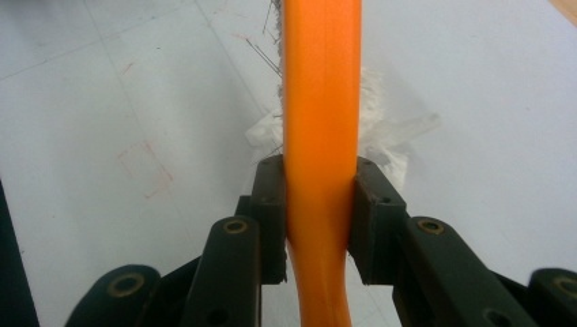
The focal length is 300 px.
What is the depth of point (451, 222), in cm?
21.7
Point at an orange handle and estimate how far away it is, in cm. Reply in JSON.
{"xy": [321, 23], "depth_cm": 8.0}
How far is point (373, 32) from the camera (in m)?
0.269
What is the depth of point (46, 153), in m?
0.229
